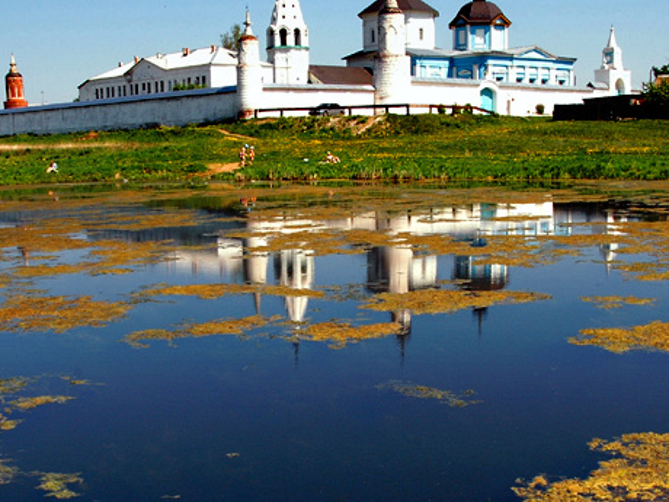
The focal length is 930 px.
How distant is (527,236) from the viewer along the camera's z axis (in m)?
15.6

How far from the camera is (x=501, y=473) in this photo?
5199mm

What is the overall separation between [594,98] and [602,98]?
18.3 feet

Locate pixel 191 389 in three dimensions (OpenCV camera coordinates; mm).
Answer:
(-1079, 1042, 6952)

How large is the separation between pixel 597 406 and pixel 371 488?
6.84ft

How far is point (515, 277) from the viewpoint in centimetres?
1157

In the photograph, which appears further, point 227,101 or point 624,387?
point 227,101

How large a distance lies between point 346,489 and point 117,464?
143 cm

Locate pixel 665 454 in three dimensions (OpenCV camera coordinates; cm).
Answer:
(196, 120, 544)

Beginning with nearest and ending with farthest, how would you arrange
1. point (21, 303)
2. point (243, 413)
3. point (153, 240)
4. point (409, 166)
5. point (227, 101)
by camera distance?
point (243, 413) < point (21, 303) < point (153, 240) < point (409, 166) < point (227, 101)

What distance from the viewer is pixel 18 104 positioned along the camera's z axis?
78.0 metres

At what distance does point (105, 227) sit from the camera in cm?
1822

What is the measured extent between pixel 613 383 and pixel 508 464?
1913 millimetres

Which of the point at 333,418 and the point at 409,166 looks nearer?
the point at 333,418

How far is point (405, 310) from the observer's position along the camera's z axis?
964 cm

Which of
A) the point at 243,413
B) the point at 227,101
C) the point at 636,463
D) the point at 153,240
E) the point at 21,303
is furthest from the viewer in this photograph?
the point at 227,101

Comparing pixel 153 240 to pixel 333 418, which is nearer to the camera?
pixel 333 418

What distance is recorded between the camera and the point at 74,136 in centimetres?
6253

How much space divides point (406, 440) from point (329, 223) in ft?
40.7

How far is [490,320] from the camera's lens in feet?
29.9

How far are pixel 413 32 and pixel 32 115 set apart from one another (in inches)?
1234

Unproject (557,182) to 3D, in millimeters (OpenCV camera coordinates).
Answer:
(7080, -2151, 29703)

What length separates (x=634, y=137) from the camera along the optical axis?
5177cm
